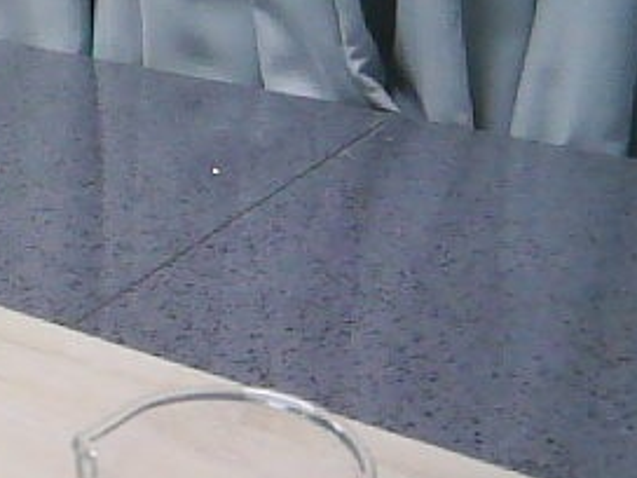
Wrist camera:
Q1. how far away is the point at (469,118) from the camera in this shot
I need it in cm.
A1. Looks like 62.2 cm.

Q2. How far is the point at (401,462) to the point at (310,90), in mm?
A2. Approximately 389 mm.

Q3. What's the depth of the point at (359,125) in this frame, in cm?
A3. Approximately 61.4 cm.

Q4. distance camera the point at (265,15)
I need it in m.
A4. I'd say 0.655 m.

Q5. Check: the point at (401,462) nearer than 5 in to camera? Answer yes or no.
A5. no

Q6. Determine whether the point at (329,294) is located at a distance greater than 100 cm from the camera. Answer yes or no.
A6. no

